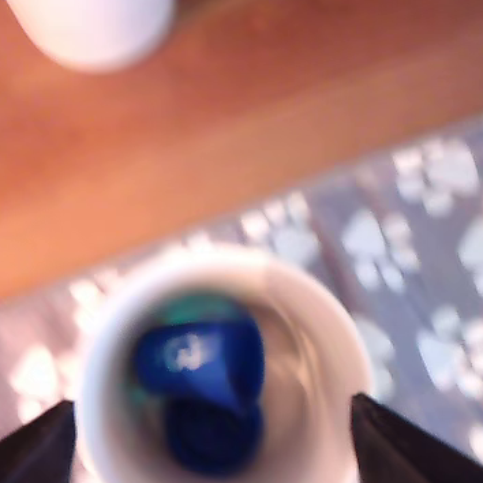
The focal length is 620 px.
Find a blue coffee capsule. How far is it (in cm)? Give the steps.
Location: (213, 441)
Edges: (166, 434), (259, 443)
Apparent span = √((259 − 166)² + (443 − 434)²) = 93 px
Real span ≈ 3.7 cm
Distance = focal length × real span ÷ apparent span = 620 × 3.7 ÷ 93 = 24.7 cm
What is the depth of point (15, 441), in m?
0.110
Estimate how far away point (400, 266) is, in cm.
26.0
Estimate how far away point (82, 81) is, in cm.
28.4
